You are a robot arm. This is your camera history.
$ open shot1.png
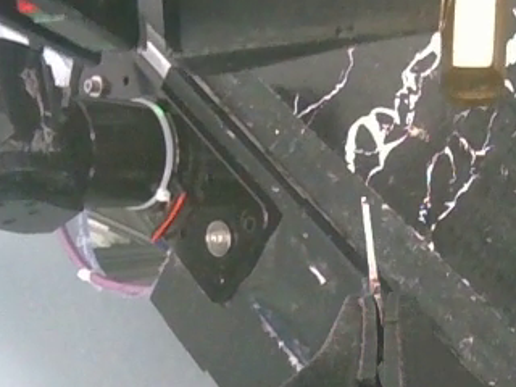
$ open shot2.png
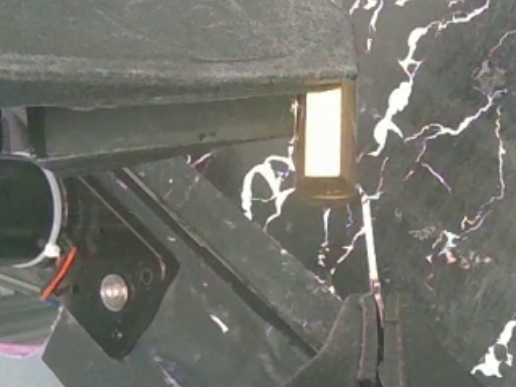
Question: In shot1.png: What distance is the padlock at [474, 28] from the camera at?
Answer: 0.113 m

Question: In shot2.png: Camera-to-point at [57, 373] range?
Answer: 0.437 m

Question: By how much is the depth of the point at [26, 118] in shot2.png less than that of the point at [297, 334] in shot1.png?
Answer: 0.189 m

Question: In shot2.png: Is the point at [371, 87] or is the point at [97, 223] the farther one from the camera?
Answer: the point at [97, 223]

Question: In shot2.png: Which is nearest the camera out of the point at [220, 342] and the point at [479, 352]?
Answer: the point at [479, 352]

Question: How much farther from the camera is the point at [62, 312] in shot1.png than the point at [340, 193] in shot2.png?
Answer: 0.394 m

